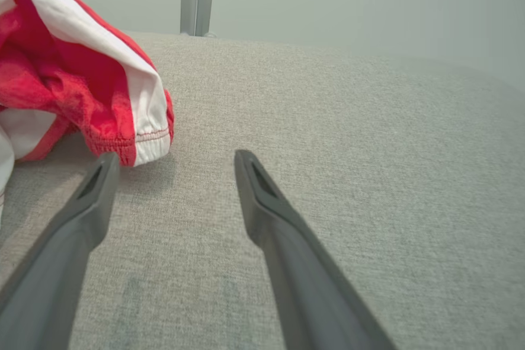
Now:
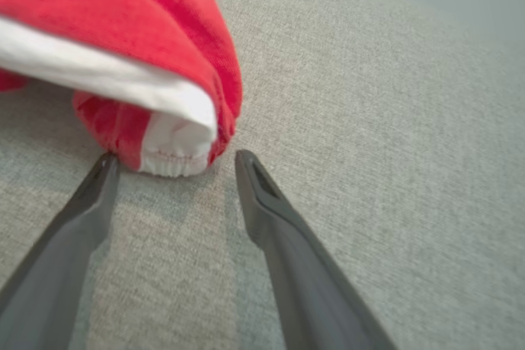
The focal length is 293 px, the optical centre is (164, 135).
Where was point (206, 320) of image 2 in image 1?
[165, 270]
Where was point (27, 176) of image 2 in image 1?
[41, 223]
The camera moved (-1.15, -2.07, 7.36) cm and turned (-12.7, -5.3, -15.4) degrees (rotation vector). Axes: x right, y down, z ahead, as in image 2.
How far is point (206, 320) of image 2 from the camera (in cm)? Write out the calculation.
In image 1: (165, 270)
Lens distortion: small
With the camera's turn undone = (165, 270) rotated by (12.7, 5.3, 15.4) degrees = (166, 197)
Shift in y = 197 - 320 = -123 px
Pixels from centre = 197 - 135 = 62 px
Depth = (focal length * move down - pixels from centre * move ahead) / shift = (293 * (-2.07) - 62 * 7.36) / (-123) = (-606.51 - 456.32) / (-123) = -1062.83 / (-123) = 8.6 cm
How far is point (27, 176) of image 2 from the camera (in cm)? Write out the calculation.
In image 1: (41, 223)
Lens distortion: small
With the camera's turn undone = (41, 223) rotated by (12.7, 5.3, 15.4) degrees = (65, 125)
Shift in y = 125 - 176 = -51 px
Pixels from centre = 125 - 135 = -10 px
Depth = (focal length * move down - pixels from centre * move ahead) / shift = (293 * (-2.07) - (-10) * 7.36) / (-51) = (-606.51 - (-73.6)) / (-51) = -532.91 / (-51) = 10.4 cm
